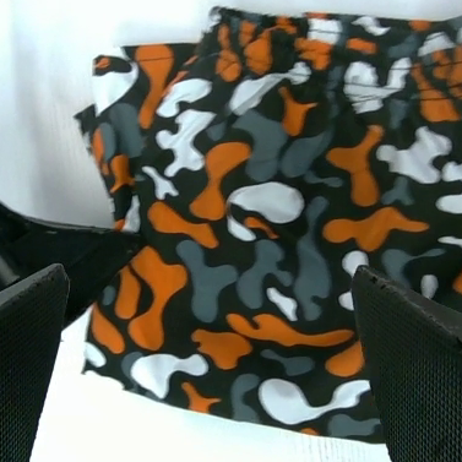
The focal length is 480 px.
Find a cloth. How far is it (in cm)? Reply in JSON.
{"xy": [281, 155], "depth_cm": 30.2}
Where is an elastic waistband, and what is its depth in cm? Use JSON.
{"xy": [265, 44], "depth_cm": 30.5}
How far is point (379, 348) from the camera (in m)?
0.120
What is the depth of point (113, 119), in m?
0.360
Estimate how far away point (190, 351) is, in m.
0.336
